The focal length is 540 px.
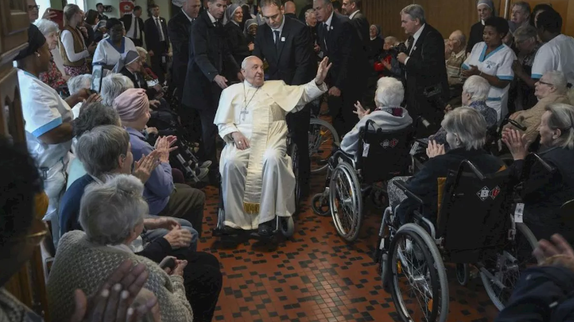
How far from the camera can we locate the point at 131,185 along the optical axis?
5.56ft

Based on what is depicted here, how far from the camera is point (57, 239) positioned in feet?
8.20

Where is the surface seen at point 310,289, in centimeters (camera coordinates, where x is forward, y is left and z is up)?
(303, -13, -72)

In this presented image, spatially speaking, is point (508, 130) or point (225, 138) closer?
point (508, 130)

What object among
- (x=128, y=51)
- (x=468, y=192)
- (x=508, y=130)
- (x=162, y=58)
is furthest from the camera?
(x=162, y=58)

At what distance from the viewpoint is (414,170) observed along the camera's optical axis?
11.5 ft

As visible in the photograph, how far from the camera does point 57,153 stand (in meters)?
2.73

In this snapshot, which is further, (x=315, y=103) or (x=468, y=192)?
(x=315, y=103)

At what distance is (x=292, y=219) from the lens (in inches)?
149

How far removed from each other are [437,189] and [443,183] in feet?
0.31

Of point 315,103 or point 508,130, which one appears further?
point 315,103

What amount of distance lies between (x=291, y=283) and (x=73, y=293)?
1876 millimetres

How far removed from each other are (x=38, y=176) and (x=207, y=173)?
3796mm

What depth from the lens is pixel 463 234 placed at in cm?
247

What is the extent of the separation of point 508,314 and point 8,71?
3.99ft

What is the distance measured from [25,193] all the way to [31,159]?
0.26ft

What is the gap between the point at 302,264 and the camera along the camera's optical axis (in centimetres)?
334

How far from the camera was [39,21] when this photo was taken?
4379 mm

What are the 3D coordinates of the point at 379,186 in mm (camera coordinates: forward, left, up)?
(4185, -713, -193)

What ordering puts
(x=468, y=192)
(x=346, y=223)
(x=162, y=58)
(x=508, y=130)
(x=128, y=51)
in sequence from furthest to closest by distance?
(x=162, y=58) → (x=128, y=51) → (x=346, y=223) → (x=508, y=130) → (x=468, y=192)

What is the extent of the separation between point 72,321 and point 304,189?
11.0 ft

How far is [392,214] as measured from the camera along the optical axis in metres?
2.96

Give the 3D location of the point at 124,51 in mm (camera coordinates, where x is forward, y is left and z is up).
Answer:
(5094, 1535, 1034)
